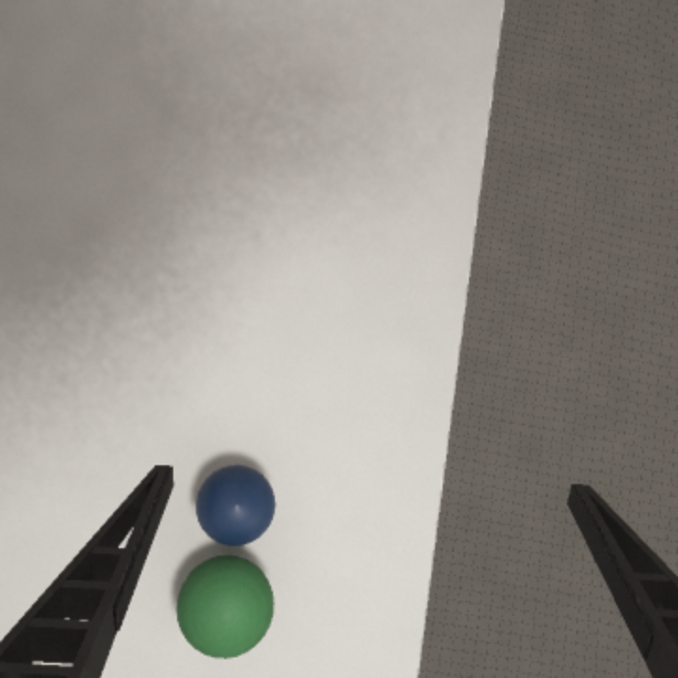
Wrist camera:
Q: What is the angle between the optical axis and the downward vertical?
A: 14°
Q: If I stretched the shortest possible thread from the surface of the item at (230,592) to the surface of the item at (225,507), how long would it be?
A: 0.006 m
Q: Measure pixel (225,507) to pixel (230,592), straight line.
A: 0.054 m
